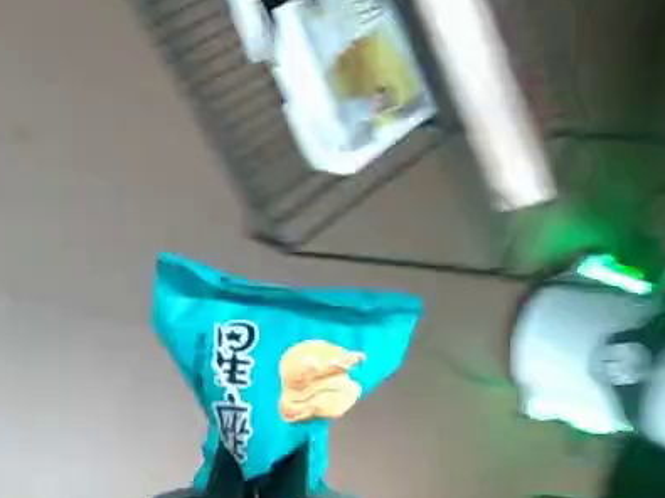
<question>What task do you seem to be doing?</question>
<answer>I seem to be picking up or moving a snack packet.</answer>
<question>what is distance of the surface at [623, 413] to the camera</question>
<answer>23 inches.</answer>
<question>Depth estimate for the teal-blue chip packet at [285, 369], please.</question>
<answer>5 inches.</answer>
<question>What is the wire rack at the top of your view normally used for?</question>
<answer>It is normally used for holding or displaying items.</answer>
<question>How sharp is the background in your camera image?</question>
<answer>Quite blurry</answer>
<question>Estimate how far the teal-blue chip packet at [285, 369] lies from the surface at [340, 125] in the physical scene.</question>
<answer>13 inches.</answer>
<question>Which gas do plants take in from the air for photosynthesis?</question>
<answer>Carbon dioxide</answer>
